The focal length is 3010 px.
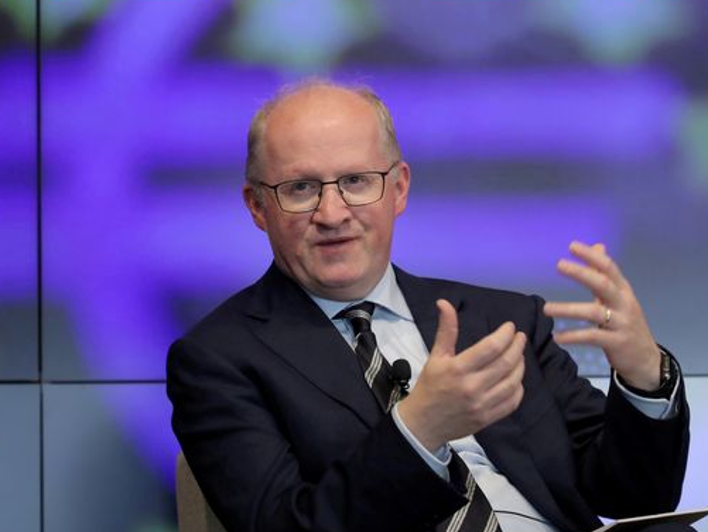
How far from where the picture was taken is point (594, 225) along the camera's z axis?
786cm

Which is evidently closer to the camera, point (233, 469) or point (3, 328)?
point (233, 469)

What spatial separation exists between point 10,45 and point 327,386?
90.4 inches

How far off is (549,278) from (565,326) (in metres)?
0.14

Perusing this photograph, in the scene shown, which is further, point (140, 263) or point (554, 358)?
point (140, 263)

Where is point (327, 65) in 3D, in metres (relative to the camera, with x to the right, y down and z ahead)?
(-0.07, -0.52, 7.80)

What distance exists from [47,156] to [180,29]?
0.49m

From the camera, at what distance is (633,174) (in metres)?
7.89

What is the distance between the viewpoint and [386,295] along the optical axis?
6.13m

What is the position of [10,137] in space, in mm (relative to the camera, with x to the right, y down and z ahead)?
(-870, -324, 7608)

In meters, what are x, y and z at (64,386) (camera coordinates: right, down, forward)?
(-0.73, 0.30, 7.58)

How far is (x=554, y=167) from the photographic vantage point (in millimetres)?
7883

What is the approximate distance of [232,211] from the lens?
7714 millimetres

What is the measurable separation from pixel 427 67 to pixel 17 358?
131 cm

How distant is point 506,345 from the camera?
4.81m

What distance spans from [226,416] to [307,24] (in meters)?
2.43

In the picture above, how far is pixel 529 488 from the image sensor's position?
574 centimetres

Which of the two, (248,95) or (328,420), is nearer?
(328,420)

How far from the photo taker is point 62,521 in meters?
7.55

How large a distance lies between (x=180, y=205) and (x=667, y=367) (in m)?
2.49

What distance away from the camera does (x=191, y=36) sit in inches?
305
